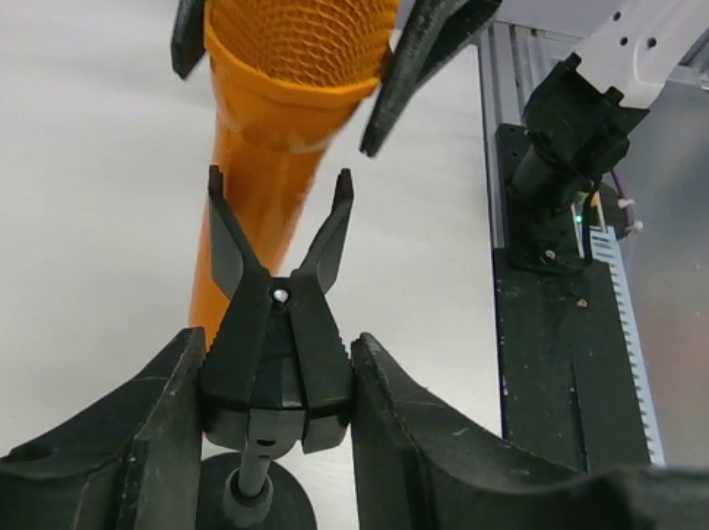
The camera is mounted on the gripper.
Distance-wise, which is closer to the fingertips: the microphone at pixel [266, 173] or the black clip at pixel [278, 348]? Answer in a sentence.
That's the black clip.
